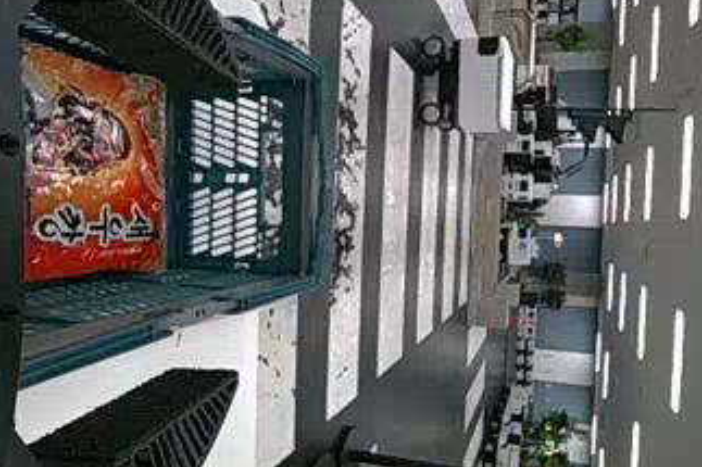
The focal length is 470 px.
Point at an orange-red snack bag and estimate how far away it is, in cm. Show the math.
Location: (101, 177)
Edge pixels: (94, 64), (94, 272)
Size in the image = 272 − 64 = 208 px
Actual size ≈ 15.2 cm
Distance = focal length × actual size ÷ size in the image = 470 × 15.2 ÷ 208 = 34.3 cm
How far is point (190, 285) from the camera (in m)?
0.36
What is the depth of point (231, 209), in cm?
45.7
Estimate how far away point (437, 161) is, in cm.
451.8
